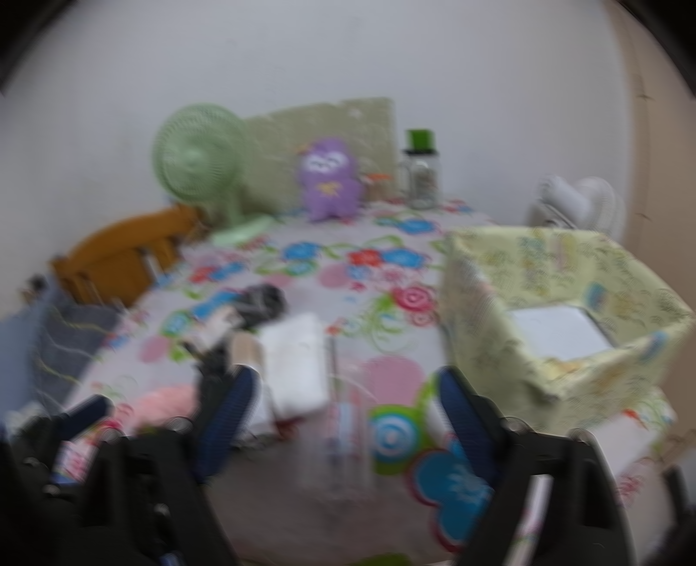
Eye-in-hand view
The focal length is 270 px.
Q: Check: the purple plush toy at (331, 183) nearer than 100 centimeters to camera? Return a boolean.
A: True
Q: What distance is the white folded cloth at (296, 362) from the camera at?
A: The camera is 18.9 centimeters from the white folded cloth at (296, 362).
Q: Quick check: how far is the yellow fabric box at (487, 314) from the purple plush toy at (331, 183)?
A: Estimated: 50.2 centimeters.
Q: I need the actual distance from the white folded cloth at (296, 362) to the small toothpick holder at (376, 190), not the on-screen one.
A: My estimate is 51.7 centimeters.
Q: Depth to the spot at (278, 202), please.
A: 68.3 centimeters.
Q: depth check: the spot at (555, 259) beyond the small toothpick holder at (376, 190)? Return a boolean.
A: False
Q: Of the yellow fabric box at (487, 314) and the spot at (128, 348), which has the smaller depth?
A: The yellow fabric box at (487, 314) is closest.
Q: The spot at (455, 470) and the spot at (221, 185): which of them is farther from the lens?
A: The spot at (221, 185) is further away.
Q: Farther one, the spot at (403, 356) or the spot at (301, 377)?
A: The farther one is the spot at (403, 356).
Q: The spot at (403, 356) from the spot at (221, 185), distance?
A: That's roughly 46.7 centimeters.
